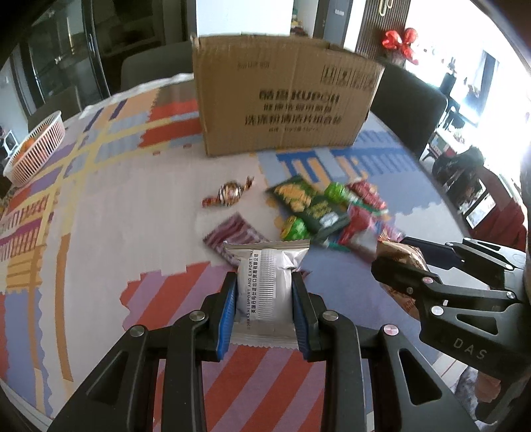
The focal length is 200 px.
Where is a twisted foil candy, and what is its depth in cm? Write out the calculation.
Location: (229, 194)
Opposite edges: (223, 185), (236, 202)
Size in pixels = √((236 − 223)² + (202 − 185)²) = 21 px
Physical size ≈ 2.4 cm
Distance from the camera = focal length × physical size / size in pixels = 200 × 2.4 / 21 = 22.9 cm
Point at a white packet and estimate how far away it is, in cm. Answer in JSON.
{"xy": [264, 306], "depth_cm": 9.9}
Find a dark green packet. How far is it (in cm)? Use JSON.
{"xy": [323, 218], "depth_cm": 19.4}
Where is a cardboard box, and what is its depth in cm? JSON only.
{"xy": [268, 92], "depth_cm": 18.9}
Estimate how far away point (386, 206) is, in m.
0.24
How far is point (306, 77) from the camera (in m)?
0.18
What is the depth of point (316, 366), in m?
0.14
